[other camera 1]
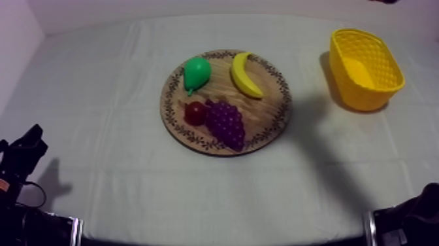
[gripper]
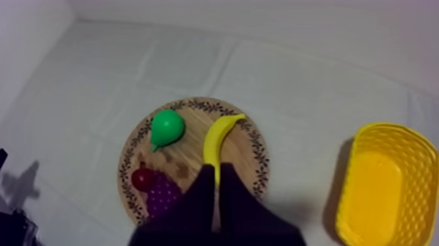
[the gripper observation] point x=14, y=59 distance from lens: 62.8 centimetres
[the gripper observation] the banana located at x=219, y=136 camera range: 47.1 centimetres
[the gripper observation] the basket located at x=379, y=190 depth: 41.3 centimetres
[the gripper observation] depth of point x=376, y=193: 41.1 centimetres
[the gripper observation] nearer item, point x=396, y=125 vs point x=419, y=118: Point x=396, y=125
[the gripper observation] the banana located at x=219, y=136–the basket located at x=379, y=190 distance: 32.8 centimetres
